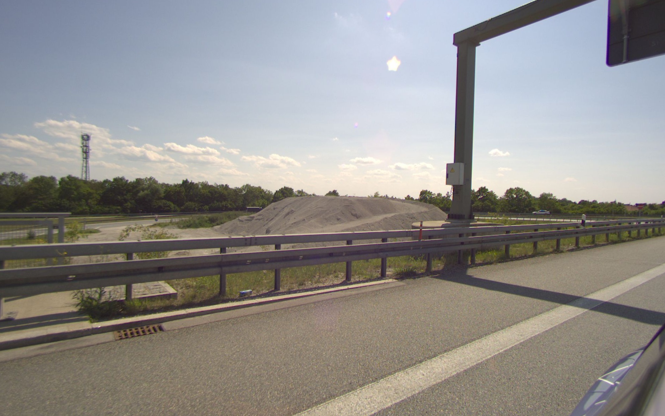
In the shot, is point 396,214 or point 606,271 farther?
point 396,214

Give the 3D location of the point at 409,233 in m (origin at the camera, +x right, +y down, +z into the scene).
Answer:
(1.80, 0.56, 8.26)

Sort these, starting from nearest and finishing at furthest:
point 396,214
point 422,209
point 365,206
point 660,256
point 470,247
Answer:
point 470,247, point 660,256, point 396,214, point 365,206, point 422,209

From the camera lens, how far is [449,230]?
9191 millimetres

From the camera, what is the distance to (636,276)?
25.5 ft

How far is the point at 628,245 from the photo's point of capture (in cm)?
1431

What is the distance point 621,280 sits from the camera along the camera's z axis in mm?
7259

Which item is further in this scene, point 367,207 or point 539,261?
point 367,207

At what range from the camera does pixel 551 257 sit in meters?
10.5

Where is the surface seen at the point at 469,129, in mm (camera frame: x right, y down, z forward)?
(4853, -2679, 12415)

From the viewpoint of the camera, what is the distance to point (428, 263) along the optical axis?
9.03 m

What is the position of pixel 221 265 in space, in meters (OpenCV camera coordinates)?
(-11.29, 5.65, 35.62)

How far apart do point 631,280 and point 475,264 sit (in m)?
3.11

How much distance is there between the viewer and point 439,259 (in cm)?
1024

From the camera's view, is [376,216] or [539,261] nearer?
[539,261]

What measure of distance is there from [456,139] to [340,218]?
1907 inches

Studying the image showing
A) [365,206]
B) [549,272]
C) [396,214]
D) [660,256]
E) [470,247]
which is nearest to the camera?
[549,272]

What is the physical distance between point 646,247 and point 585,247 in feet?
7.14

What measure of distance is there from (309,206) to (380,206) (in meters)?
14.3

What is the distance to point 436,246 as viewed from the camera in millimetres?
8507

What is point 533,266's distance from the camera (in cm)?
887

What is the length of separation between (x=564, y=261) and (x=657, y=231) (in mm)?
18677

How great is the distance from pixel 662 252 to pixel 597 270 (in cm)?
633
